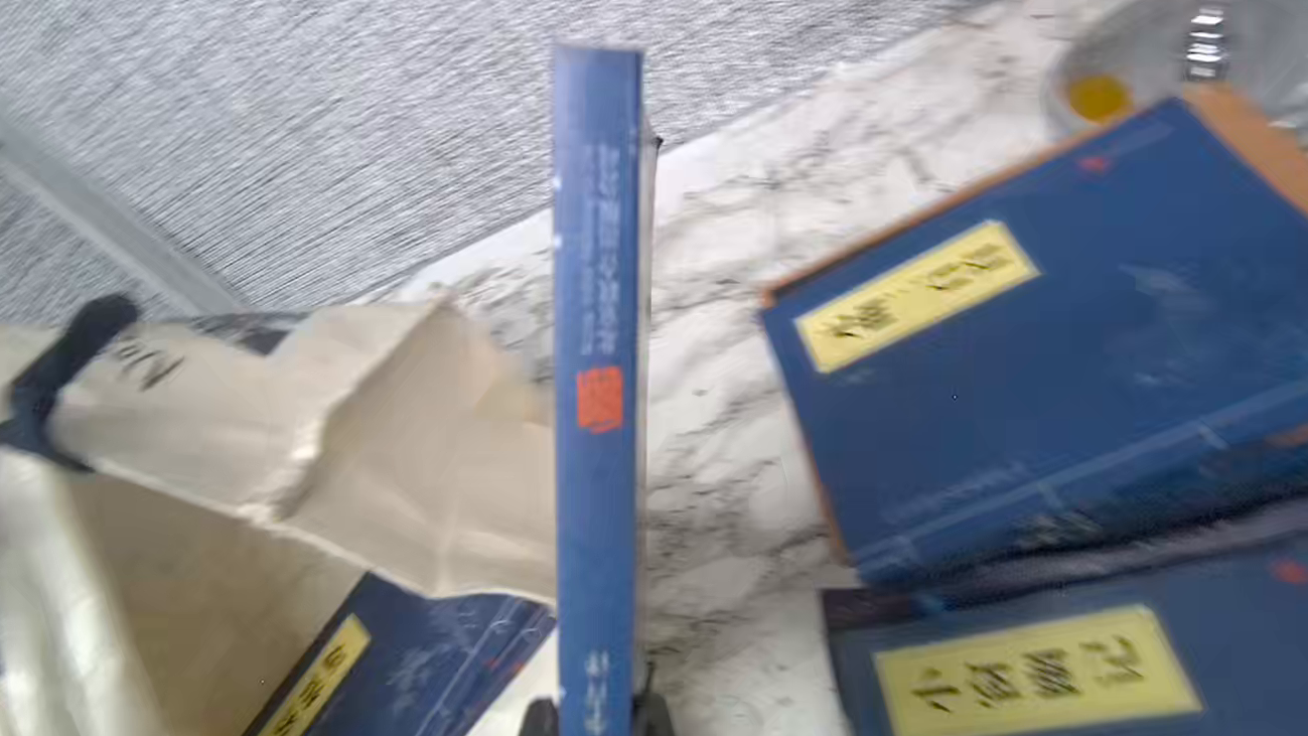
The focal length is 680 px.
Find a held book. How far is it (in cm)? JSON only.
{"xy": [597, 404], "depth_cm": 7.3}
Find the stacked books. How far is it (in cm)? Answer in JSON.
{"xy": [1116, 360], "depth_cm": 25.1}
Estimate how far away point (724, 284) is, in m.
0.519
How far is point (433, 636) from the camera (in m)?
0.427
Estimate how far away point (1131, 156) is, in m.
0.282
